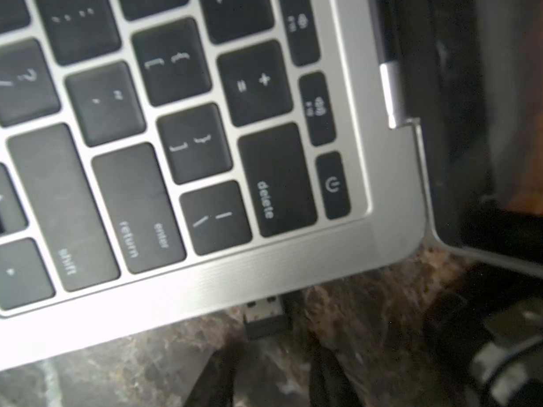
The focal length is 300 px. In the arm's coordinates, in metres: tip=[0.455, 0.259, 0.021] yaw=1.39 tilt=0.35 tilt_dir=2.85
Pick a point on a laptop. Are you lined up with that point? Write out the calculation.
Laptop: pixel (173, 120)
Spot straight below the gripper: (269, 355)
Offset right in the picture ~ -0.026 m
Offset up in the picture ~ 0.069 m
Picture right, in the arm's axes = (cos(yaw), sin(yaw)) = (cos(1.39), sin(1.39)) = (0.180, 0.984)
Picture up, in the arm's axes = (-sin(yaw), cos(yaw)) = (-0.984, 0.180)
Move = offset right * picture right + offset up * picture up = -0.026 * (0.180, 0.984) + 0.069 * (-0.984, 0.180) = (-0.073, -0.013) m
New position = tip + move = (0.455, 0.259) + (-0.073, -0.013) = (0.382, 0.246) m
Distance to move = sqrt((-0.073)**2 + (-0.013)**2) = 0.074 m
Lined up (within 0.02 m)? 0.074 >= 0.02, so no
